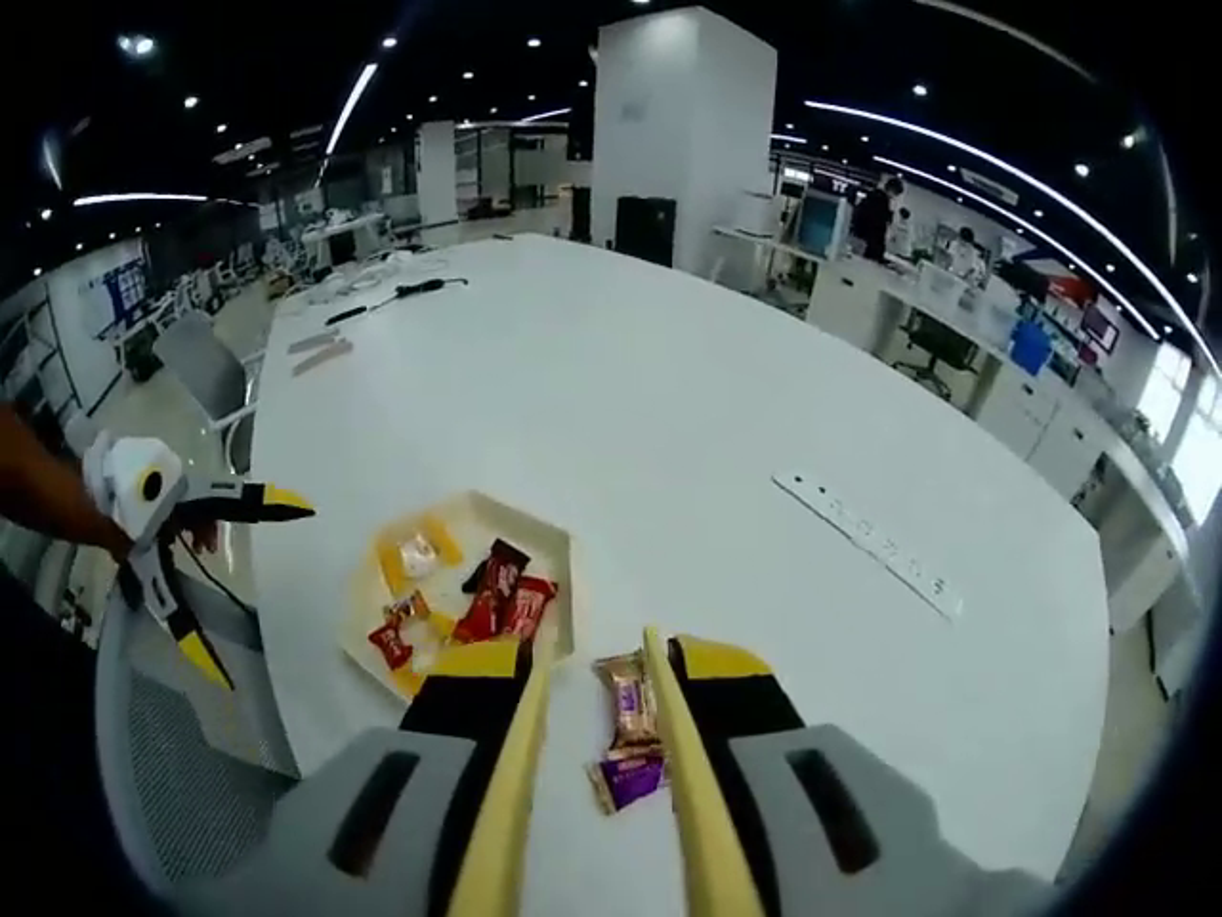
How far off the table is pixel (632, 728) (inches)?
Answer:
0.6
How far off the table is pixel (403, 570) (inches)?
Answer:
0.9
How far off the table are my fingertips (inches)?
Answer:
7.3
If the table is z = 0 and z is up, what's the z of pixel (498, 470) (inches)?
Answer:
0.0
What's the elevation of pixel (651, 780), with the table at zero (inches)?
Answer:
0.6
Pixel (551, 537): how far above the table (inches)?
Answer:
1.0
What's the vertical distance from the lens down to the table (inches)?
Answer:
12.3
